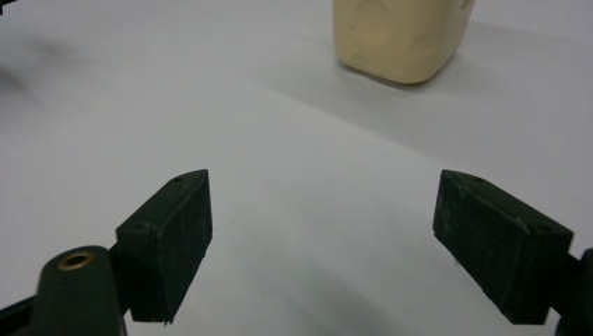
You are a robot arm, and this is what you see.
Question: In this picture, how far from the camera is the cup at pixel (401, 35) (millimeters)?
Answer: 189 mm.

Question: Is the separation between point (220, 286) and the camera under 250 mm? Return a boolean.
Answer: True

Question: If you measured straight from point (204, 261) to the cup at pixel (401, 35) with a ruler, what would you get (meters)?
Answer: 0.174 m.

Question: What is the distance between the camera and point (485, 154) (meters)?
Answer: 0.175 m.

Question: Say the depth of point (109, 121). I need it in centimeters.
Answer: 23.2 cm.

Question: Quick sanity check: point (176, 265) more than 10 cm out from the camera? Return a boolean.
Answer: False

